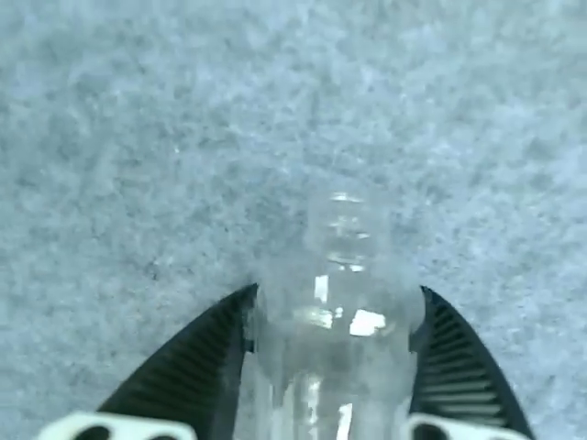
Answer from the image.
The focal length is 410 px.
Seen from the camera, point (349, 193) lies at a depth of 0.112 metres.
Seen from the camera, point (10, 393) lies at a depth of 0.150 metres.
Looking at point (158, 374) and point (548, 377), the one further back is point (548, 377).
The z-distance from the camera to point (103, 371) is 0.143 metres.
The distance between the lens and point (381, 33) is 0.095 metres.
